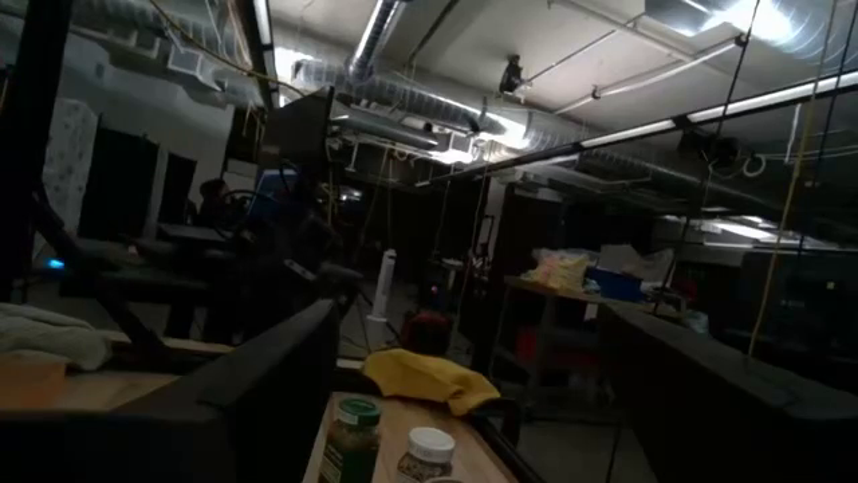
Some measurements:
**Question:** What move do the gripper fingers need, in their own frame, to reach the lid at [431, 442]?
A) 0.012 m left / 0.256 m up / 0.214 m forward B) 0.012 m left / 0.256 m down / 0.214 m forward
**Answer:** B

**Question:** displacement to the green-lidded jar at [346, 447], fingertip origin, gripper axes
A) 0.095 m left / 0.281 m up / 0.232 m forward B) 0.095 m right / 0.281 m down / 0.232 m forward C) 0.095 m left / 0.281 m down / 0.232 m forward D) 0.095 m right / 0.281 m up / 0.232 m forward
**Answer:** C

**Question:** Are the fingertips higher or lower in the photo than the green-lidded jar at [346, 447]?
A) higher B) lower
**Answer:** A

